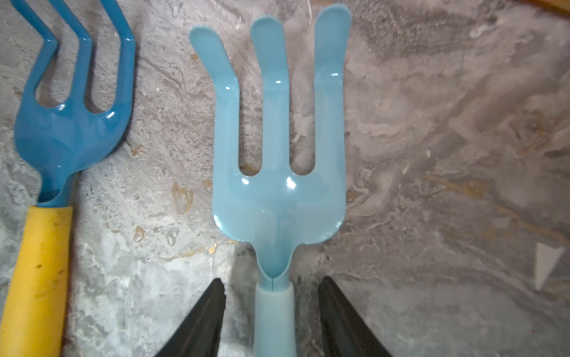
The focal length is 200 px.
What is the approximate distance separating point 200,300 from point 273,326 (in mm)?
33

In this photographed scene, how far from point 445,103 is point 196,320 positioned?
0.14 m

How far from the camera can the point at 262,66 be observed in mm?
98

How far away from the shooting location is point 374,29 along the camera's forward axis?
0.10 m

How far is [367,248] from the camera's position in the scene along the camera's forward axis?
96 mm

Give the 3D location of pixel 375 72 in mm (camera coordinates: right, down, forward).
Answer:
(51, -48, 100)

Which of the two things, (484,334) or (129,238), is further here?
(129,238)

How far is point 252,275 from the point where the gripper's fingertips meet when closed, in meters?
0.01

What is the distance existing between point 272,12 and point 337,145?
0.258ft

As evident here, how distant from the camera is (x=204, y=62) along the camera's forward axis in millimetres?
96

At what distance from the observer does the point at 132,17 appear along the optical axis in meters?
0.12

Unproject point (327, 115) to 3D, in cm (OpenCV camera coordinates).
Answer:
(2.7, -2.8, 9.8)

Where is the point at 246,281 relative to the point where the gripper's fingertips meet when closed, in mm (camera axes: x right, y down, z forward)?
(-15, 1, 9)

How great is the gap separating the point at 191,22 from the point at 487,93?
157mm

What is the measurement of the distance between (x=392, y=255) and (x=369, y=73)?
0.08m

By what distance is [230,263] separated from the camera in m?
0.11

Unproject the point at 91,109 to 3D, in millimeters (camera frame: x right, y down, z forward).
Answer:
(-114, -39, 125)

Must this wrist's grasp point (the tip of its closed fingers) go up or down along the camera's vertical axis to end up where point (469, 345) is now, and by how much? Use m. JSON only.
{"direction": "down", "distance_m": 0.018}

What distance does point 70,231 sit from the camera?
124mm

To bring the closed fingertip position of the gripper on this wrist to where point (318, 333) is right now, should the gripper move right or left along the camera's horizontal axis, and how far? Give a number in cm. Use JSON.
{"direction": "right", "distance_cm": 2.2}

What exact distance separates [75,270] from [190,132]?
0.11 metres

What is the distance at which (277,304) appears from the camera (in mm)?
87

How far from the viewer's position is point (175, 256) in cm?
11.2

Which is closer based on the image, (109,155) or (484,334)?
(484,334)
